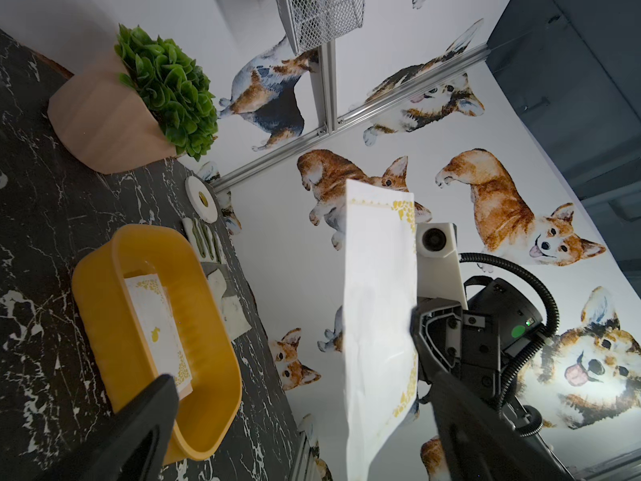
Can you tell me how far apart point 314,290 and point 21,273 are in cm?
63.0

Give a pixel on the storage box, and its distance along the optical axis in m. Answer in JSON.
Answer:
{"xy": [129, 257], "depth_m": 0.326}

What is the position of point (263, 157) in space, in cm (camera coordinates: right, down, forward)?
(-18.4, -24.7, 83.8)

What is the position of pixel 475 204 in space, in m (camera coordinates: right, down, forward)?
(0.441, -0.097, 0.796)

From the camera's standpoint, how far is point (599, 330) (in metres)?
0.718

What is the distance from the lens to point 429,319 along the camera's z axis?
232 mm

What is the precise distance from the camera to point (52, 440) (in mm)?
196

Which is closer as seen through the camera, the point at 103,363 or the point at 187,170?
the point at 103,363

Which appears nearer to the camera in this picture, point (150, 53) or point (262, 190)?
point (150, 53)

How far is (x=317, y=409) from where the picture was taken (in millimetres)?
737

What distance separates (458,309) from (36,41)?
59.1 cm

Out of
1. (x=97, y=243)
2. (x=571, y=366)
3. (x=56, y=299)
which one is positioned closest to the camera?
(x=56, y=299)

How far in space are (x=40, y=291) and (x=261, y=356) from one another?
1.606 feet

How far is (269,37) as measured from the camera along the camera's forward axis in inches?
19.30

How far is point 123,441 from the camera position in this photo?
6.5 cm

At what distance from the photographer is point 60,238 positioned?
262 mm

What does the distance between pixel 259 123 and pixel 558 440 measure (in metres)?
1.032

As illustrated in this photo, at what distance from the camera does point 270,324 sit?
78.4 cm
